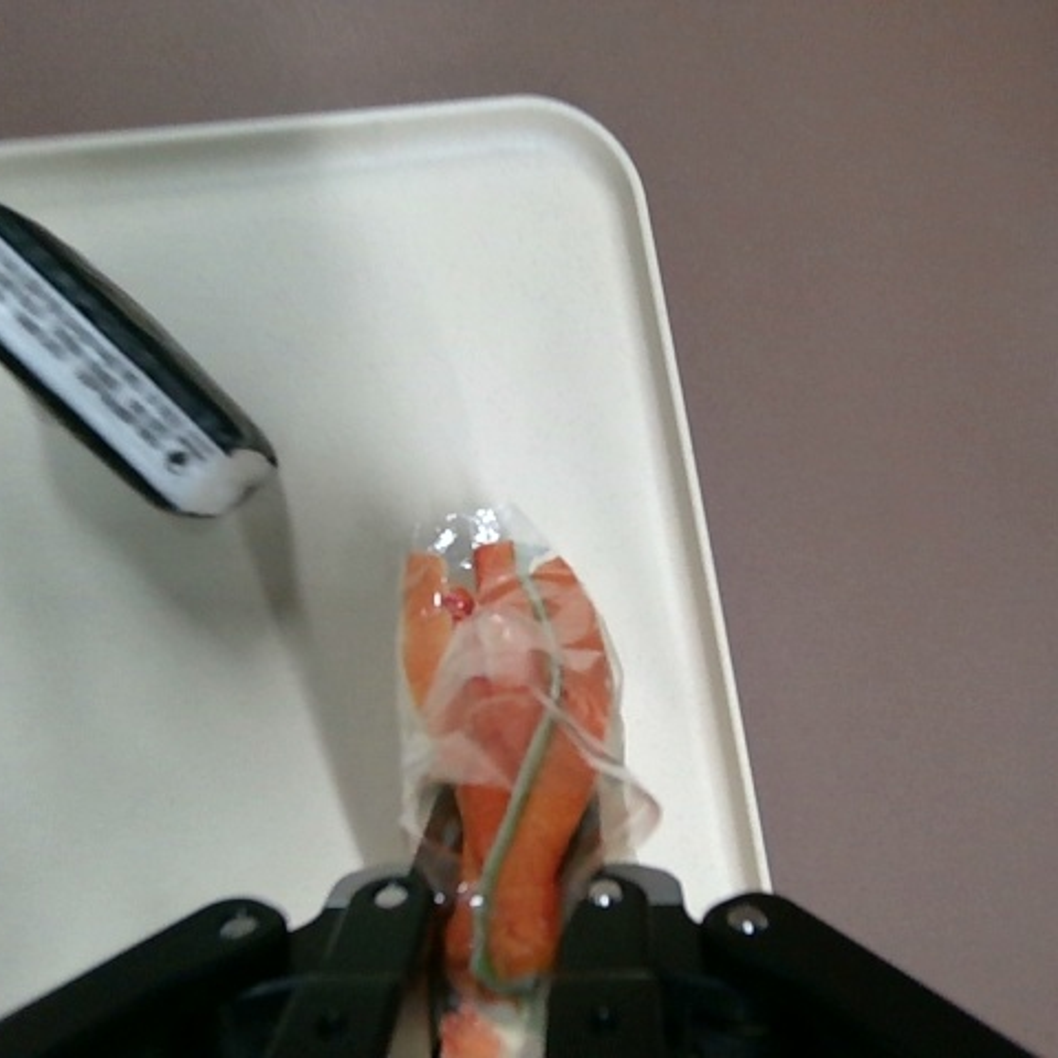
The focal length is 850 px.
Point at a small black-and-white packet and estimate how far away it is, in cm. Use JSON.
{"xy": [95, 364], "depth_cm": 18.4}
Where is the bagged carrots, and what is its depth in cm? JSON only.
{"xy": [514, 728], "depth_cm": 14.2}
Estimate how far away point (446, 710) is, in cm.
15.2
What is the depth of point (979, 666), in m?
0.297
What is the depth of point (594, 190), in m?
0.264
